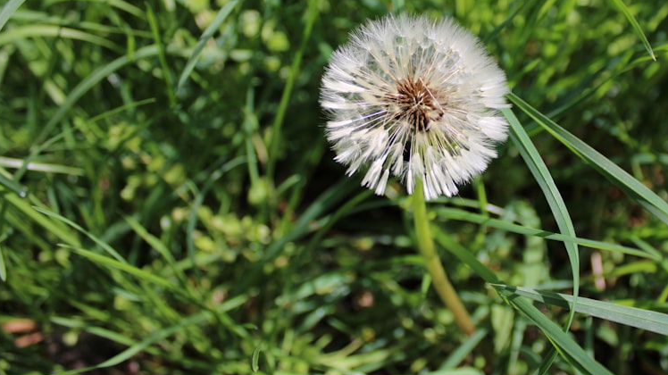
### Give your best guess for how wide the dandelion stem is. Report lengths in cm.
~0.4 centimetres

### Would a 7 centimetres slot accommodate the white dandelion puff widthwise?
yes

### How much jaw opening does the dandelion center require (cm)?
~1.3 centimetres

